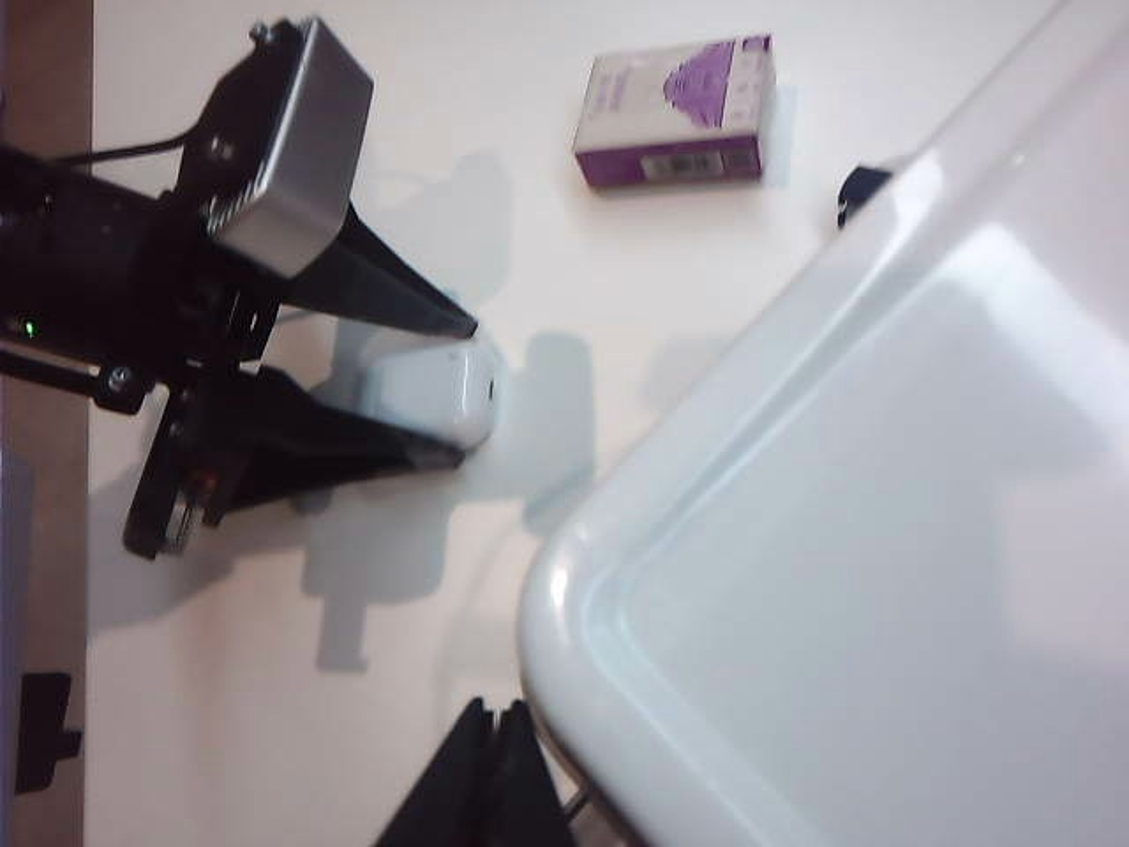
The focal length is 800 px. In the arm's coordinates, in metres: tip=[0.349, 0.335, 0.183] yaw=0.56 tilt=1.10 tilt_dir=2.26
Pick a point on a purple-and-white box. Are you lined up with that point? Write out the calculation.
Purple-and-white box: pixel (674, 112)
Going straight down, the gripper lands at: (678, 830)
Gap right in the image ≈ 0.014 m
Gap up in the image ≈ 0.248 m
Image right, in the arm's axes = (cos(yaw), sin(yaw)) = (cos(0.56), sin(0.56)) = (0.847, 0.531)
Image up, in the arm's axes = (-sin(yaw), cos(yaw)) = (-0.531, 0.847)
Move = gap right × image right + gap up × image up = 0.014 × (0.847, 0.531) + 0.248 × (-0.531, 0.847) = (-0.120, 0.217) m
Goal = tip + move = (0.349, 0.335) + (-0.120, 0.217) = (0.229, 0.552) m
Length of the move = √((-0.120)² + 0.217²) = 0.248 m
Lined up (within 0.02 m)? 0.248 ≥ 0.02, so no
